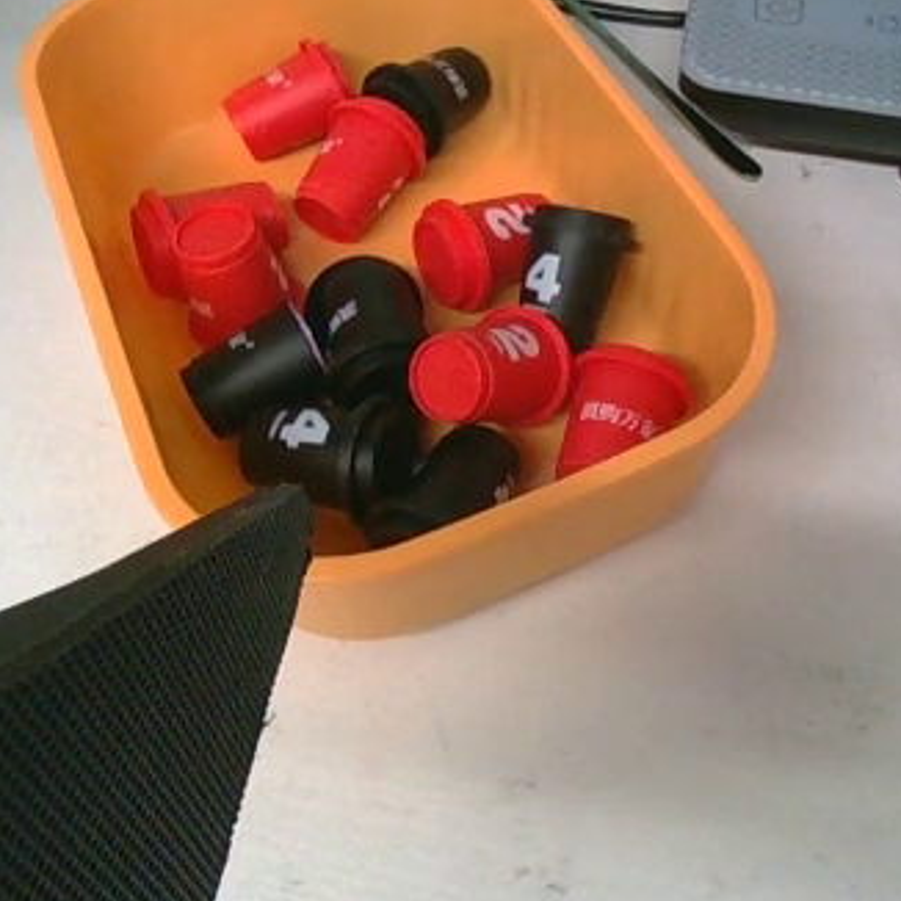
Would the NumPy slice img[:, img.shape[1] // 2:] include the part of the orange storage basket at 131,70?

No

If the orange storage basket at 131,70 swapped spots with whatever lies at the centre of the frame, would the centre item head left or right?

Left

